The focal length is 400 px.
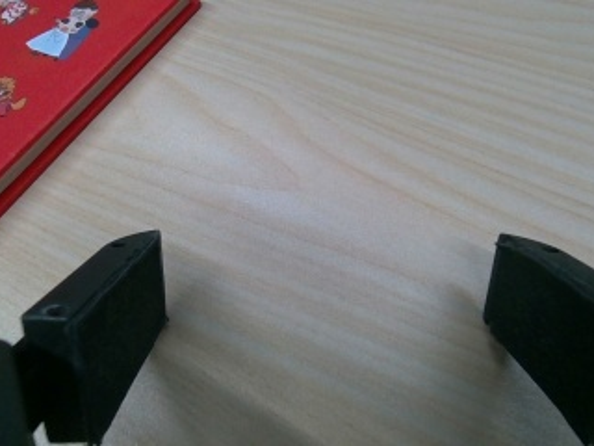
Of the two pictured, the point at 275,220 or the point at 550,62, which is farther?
the point at 550,62

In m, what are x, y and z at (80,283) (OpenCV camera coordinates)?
(-0.035, 0.010, 0.064)

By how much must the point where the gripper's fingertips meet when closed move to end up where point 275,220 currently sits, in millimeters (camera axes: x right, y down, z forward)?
(-12, -7, 2)

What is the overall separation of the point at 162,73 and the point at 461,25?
0.117m

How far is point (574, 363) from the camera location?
0.215ft

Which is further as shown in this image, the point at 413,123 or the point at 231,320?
the point at 413,123

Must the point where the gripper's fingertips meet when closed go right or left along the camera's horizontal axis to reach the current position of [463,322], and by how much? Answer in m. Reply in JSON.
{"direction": "right", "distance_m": 0.036}

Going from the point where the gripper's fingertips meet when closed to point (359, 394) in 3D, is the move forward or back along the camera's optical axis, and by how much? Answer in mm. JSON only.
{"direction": "back", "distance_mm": 20}

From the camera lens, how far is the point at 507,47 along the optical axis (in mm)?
154

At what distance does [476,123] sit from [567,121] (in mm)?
31

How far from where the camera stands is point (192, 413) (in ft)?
0.294

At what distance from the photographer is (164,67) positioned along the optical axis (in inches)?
5.67

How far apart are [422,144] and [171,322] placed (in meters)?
0.092

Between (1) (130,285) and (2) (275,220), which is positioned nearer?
(1) (130,285)

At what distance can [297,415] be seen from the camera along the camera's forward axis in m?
0.090

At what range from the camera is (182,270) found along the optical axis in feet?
0.349

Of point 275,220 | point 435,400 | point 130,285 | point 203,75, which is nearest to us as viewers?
point 130,285

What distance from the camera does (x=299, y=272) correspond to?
0.107 metres

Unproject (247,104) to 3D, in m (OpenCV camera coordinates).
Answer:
(-0.017, -0.040, 0.136)

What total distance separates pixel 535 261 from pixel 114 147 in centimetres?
11.8

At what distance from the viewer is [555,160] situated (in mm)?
128

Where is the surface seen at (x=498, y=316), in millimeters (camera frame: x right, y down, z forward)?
(45, 21, 91)

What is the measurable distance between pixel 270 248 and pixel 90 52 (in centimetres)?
9.0

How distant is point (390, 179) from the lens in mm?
122

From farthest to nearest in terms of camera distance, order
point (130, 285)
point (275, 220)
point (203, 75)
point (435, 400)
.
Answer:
point (203, 75) → point (275, 220) → point (435, 400) → point (130, 285)

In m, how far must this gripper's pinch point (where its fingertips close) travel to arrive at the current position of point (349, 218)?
0.013

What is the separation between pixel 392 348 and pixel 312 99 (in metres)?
0.085
